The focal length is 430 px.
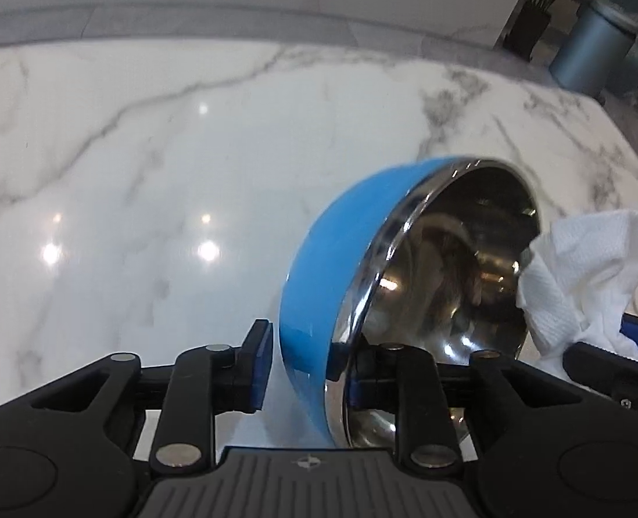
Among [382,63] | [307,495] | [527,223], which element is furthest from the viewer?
[382,63]

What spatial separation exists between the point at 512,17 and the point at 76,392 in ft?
6.093

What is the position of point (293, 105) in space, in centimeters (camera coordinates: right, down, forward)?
(-1.9, -11.4, 30.9)

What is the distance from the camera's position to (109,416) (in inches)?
2.71

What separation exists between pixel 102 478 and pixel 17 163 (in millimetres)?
247

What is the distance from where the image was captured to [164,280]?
8.30 inches

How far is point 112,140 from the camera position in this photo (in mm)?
249

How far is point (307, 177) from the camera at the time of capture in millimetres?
273

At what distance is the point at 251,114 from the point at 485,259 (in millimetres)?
196

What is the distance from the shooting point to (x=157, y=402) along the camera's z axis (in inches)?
3.54

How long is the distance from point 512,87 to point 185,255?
40.2 centimetres

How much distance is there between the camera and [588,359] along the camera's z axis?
0.142 m

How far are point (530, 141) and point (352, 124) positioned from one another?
190 millimetres

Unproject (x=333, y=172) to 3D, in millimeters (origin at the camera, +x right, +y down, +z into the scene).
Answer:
(9, -57, 281)

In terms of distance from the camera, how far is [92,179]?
230mm

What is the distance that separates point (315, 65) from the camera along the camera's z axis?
0.346 metres

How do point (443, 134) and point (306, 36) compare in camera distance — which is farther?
point (306, 36)

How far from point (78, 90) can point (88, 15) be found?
1022mm

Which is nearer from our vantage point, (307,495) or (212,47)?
(307,495)

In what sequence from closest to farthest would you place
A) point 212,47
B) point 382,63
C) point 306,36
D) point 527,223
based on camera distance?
point 527,223 → point 212,47 → point 382,63 → point 306,36

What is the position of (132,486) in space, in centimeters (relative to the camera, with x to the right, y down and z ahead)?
(-2.6, 3.4, 5.3)

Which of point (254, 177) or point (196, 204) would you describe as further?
point (254, 177)

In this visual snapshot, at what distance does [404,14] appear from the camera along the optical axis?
4.131 ft
